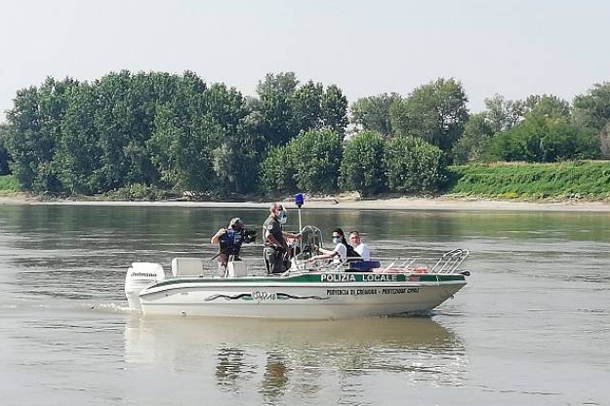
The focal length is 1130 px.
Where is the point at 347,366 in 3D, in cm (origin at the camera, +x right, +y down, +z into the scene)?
(64, 244, 1688)

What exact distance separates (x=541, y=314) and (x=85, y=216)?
2266 inches

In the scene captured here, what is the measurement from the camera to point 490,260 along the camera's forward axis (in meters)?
35.6

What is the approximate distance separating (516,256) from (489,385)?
880 inches

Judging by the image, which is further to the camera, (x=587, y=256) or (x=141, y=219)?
(x=141, y=219)

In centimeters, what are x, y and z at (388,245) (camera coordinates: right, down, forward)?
(309, 156, 4160)

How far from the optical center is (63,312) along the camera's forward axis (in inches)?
893

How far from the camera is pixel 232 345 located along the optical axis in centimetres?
1881

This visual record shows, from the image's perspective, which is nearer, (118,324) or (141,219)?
(118,324)

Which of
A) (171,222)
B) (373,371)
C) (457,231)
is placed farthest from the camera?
(171,222)

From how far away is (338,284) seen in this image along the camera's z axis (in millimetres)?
20595

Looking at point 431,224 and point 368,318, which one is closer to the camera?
point 368,318

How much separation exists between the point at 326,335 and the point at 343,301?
3.87 ft

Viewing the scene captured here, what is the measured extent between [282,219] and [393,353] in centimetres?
424

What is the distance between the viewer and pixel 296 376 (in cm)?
1611

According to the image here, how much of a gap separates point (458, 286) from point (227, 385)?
7.09 m

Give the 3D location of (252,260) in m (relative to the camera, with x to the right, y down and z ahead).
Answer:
(-1.64, 1.77, 35.13)

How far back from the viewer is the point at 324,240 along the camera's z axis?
44220 millimetres

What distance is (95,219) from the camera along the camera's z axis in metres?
70.6

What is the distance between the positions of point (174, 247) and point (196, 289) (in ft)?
64.8

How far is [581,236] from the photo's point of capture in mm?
48256

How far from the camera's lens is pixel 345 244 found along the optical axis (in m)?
21.3

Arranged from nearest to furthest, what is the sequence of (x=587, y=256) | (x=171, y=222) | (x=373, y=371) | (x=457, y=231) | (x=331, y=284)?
(x=373, y=371), (x=331, y=284), (x=587, y=256), (x=457, y=231), (x=171, y=222)
